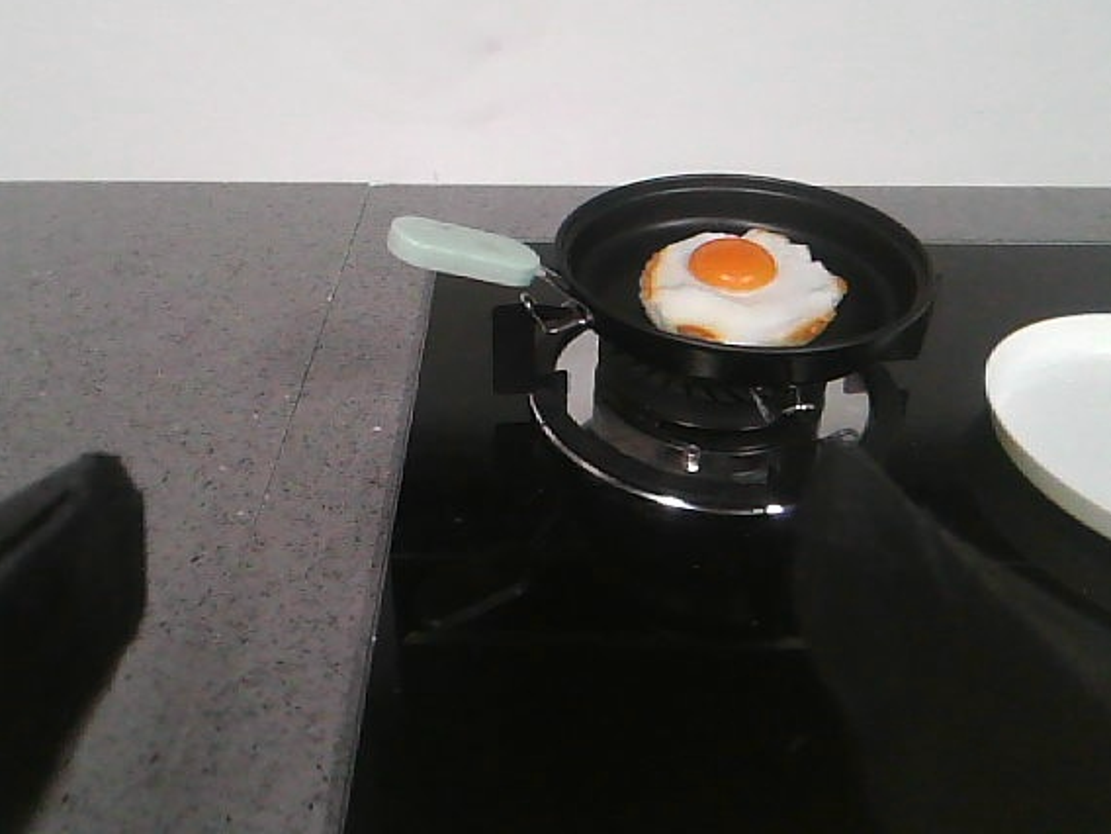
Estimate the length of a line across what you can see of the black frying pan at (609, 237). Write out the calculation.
Real span ≈ 16.0 cm
Edge pixels: (556, 249), (928, 309)
Span in the image = √((928 - 556)² + (309 - 249)²) = 377 px
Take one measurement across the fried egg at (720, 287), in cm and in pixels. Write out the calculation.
Real span ≈ 9.1 cm
Edge pixels: (640, 287), (845, 287)
Span in the image = 845 - 640 = 205 px
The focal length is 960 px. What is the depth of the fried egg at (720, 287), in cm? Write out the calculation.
Depth = focal length × real span / span in the image = 960 × 9.1 / 205 = 42.6 cm
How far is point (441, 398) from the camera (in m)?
0.488
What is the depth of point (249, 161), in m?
0.712
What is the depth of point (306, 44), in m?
0.662
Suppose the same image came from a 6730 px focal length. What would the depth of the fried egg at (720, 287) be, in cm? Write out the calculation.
Depth = focal length × real span / span in the image = 6730 × 9.1 / 205 = 298.7 cm
